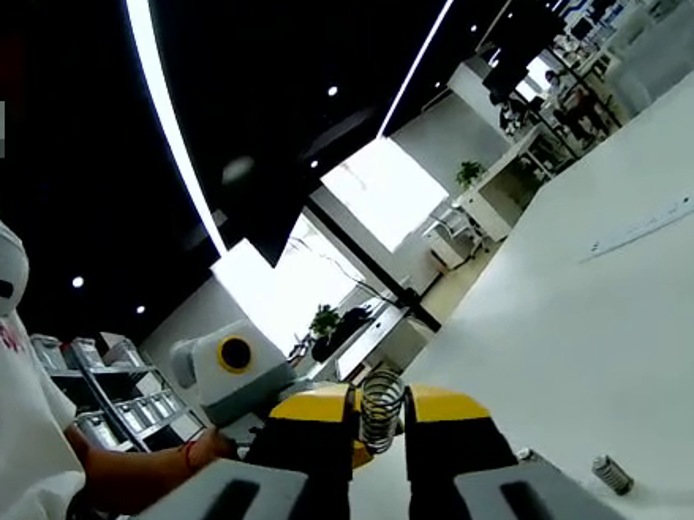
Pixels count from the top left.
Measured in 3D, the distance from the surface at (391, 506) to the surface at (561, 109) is 4.90 m.
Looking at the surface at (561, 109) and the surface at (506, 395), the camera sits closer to the surface at (506, 395).
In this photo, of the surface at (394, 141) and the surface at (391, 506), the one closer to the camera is the surface at (391, 506).
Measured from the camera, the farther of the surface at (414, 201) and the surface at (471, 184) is the surface at (414, 201).
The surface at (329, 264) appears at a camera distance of 4.83 m.
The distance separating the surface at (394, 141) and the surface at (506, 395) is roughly 5.44 m.
